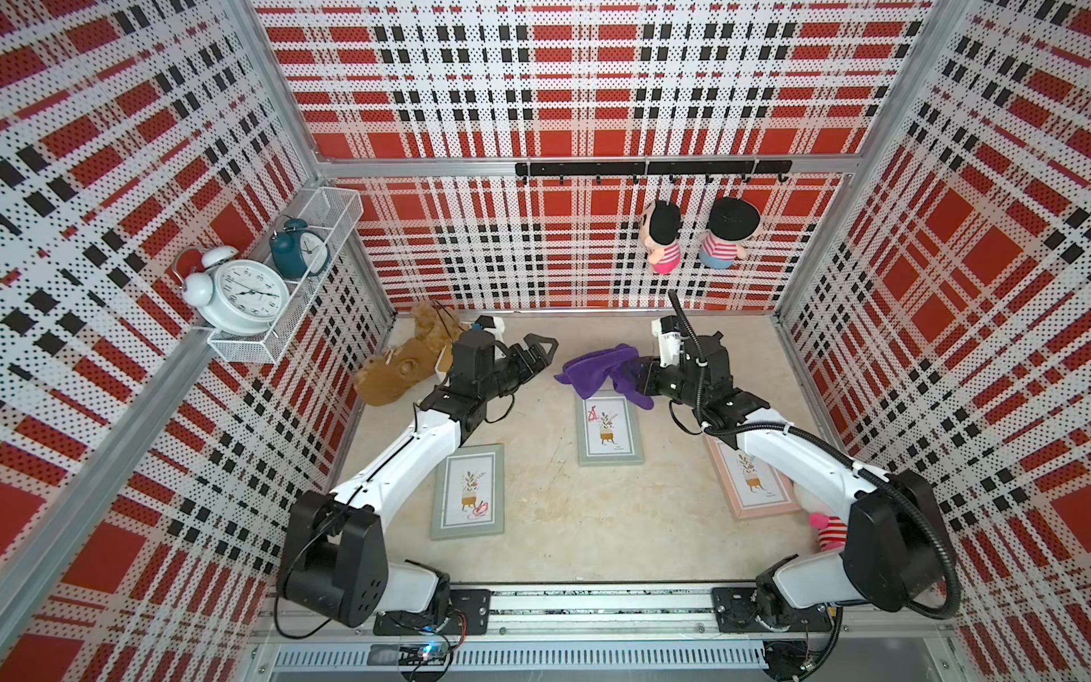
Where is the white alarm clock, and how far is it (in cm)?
(233, 296), 62.6 cm
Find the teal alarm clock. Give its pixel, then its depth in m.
(298, 251), 0.723 m
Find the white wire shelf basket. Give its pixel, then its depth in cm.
(333, 212), 92.2 cm
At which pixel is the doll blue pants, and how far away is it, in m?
(731, 221), 0.941 m
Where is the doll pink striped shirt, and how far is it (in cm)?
(659, 225), 96.8 cm
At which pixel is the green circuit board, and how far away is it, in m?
(430, 654), 0.705 m
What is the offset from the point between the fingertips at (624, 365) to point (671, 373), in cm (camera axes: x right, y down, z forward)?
7.0, 1.0, -10.6
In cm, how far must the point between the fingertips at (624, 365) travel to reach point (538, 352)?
19.5
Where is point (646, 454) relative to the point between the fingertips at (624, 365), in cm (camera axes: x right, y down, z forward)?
6.5, 20.5, 11.0
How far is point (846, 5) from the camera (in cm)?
71.6
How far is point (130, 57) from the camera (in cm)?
54.3
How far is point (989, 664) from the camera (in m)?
0.673
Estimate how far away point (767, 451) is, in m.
0.561
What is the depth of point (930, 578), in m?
0.434
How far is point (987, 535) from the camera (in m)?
0.670
